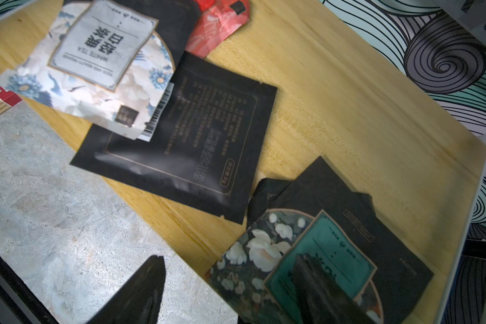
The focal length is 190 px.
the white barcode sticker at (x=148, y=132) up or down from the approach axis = up
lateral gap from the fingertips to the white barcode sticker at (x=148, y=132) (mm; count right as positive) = -43
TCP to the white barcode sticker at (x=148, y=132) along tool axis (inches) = 1.3
